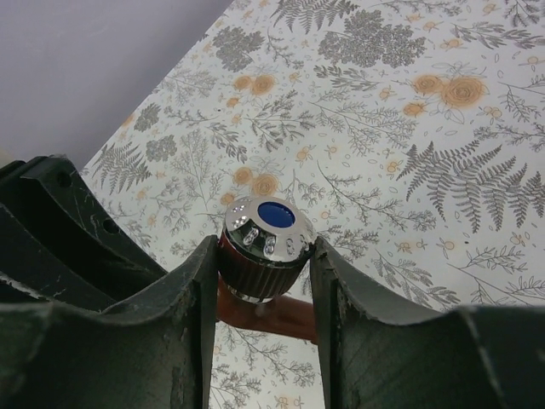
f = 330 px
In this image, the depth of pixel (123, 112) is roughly 26.7 inches.
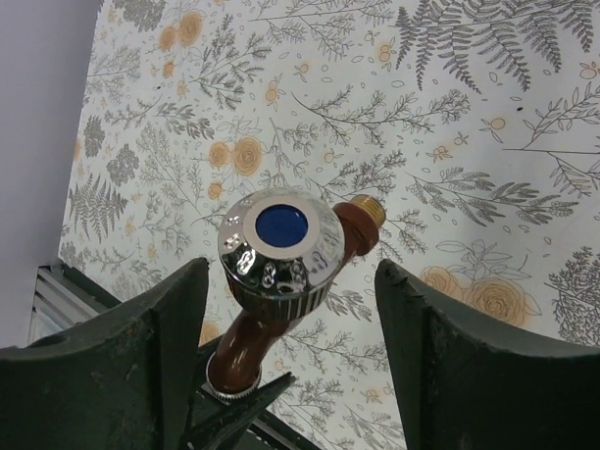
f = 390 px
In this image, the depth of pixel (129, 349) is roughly 3.1 inches.
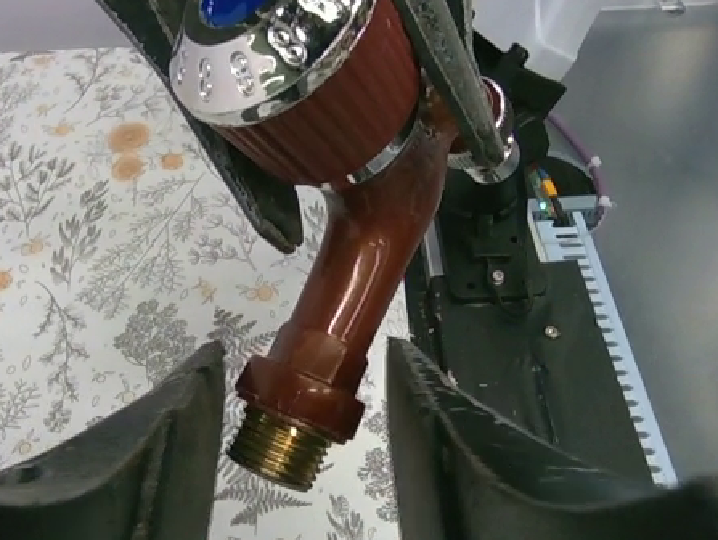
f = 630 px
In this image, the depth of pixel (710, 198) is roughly 20.9 inches.
